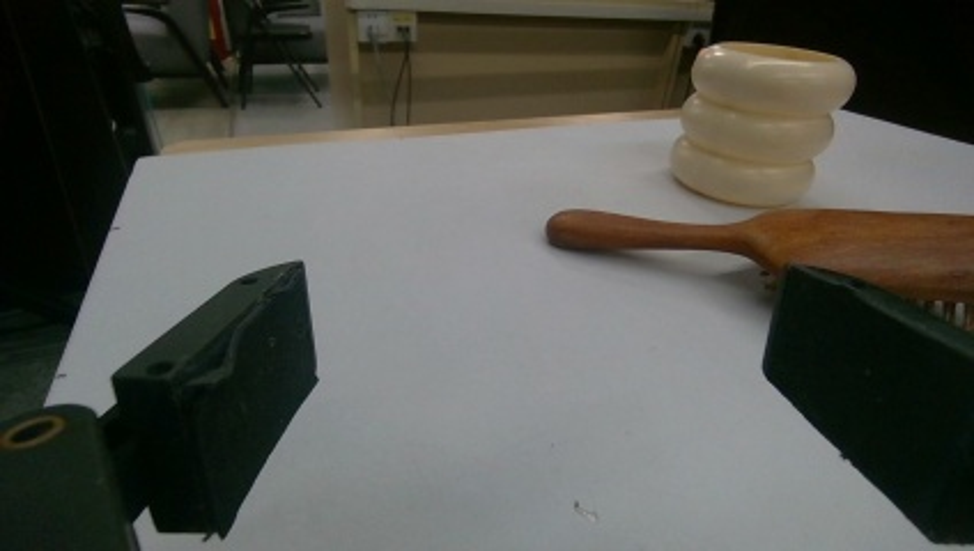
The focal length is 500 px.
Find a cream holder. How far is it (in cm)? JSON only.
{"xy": [756, 120], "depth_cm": 33.4}
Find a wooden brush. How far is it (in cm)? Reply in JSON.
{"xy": [903, 251], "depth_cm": 22.6}
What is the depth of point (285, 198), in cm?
33.3
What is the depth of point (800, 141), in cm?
33.1
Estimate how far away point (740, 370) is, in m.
0.22
